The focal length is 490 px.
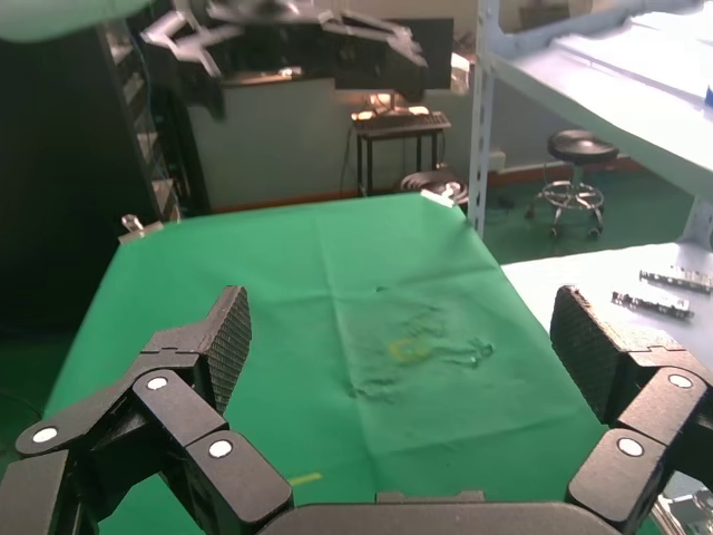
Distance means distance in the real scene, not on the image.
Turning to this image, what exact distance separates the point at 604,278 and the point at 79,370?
78.7 cm

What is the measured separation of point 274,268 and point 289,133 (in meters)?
1.583

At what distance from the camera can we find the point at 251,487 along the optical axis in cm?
7.4

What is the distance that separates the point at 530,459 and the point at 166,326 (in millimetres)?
463

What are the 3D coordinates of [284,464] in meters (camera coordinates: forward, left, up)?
(0.462, 0.068, -0.187)

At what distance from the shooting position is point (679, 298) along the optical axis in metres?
0.761

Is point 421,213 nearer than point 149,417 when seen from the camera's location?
No

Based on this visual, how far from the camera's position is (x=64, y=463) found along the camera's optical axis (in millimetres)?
81

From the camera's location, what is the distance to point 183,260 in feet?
2.496

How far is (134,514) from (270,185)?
198.1cm

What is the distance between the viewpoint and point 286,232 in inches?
31.79

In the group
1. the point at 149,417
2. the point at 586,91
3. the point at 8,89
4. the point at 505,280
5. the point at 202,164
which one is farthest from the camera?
the point at 202,164

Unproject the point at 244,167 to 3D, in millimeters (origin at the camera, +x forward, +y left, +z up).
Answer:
(2244, 509, 456)

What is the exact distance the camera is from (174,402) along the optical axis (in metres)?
0.095

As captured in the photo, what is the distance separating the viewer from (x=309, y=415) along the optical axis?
1.664 feet

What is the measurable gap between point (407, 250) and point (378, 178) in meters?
1.610

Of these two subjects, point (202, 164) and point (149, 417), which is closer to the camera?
point (149, 417)

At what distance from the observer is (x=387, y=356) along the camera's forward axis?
1.870 ft

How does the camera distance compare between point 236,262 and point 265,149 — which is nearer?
point 236,262

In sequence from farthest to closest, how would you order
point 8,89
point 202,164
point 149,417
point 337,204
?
1. point 202,164
2. point 8,89
3. point 337,204
4. point 149,417

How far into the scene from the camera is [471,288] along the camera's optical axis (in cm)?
66.5

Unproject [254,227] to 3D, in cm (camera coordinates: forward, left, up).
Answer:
(82.8, 17.1, 6.7)

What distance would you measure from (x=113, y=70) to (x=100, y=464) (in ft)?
5.252
